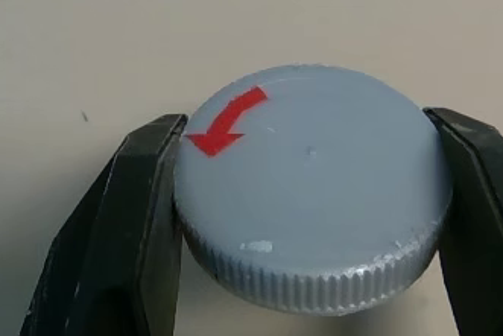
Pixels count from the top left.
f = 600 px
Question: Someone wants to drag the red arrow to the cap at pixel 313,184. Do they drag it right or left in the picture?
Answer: Right

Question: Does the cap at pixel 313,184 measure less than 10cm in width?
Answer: Yes

